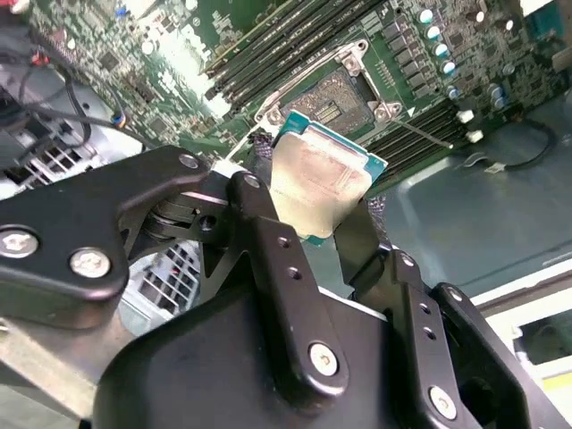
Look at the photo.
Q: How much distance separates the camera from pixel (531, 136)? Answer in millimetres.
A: Roughly 259 mm
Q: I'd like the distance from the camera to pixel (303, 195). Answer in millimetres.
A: Roughly 150 mm
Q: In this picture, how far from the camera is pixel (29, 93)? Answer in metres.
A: Roughly 0.278 m
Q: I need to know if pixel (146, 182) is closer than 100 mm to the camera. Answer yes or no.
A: Yes
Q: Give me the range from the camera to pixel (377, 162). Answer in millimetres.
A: Roughly 146 mm
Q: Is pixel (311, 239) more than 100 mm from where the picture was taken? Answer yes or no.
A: Yes
